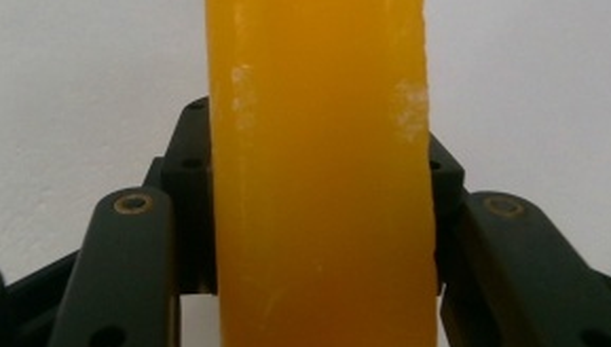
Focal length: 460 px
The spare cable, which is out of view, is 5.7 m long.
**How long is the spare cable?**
The spare cable is 5.7 m long.

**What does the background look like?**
It is a plain, pale grey-white surface.

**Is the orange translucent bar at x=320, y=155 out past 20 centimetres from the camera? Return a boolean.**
False

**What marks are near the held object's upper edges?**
There are pale, whitish scuffed patches near both its left and right edges.

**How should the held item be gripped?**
Grip it evenly from both sides with gentle, steady pressure so that it doesn't slip or get marked.

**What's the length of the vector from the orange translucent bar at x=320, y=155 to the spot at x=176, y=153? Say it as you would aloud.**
Three centimetres

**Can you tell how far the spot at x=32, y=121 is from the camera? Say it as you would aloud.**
Fifteen centimetres

